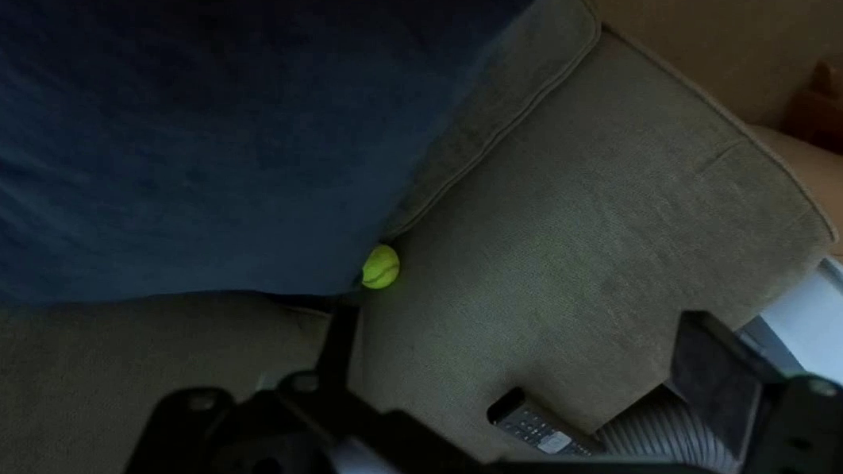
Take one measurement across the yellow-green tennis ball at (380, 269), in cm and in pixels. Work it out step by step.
Physical size ≈ 5.9 cm
Endpoints: (371, 288), (391, 248)
Size in pixels = sqrt((391 - 371)^2 + (288 - 248)^2) = 45 px
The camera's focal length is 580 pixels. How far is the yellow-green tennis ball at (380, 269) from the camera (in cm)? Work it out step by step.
Depth = focal length * physical size / size in pixels = 580 * 5.9 / 45 = 76.0 cm
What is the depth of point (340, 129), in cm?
42.7
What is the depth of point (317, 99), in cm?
40.4
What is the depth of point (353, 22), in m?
0.39
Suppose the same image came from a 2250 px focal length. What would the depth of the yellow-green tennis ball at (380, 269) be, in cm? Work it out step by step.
Depth = focal length * physical size / size in pixels = 2250 * 5.9 / 45 = 295.0 cm
